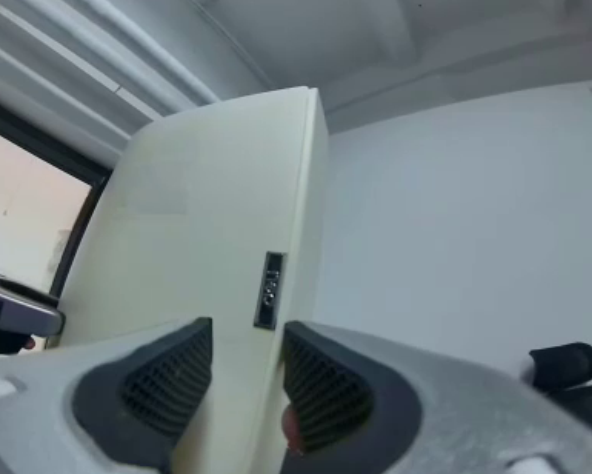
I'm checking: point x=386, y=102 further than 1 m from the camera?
yes

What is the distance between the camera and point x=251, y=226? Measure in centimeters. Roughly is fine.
13 cm

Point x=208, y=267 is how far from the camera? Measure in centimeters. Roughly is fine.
12 cm

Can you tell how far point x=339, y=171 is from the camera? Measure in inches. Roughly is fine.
64 in

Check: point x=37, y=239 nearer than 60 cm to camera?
no

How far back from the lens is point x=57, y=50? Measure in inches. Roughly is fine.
20 in

